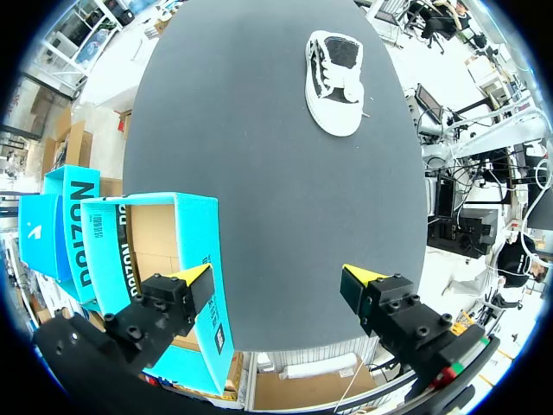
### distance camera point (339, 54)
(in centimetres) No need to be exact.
22 cm.

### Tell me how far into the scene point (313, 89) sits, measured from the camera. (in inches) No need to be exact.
11 in.

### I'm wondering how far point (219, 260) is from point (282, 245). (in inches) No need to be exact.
5 in.

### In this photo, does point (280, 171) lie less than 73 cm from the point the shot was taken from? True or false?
True.

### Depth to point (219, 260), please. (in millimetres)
306 mm.

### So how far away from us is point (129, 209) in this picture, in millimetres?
289 mm.

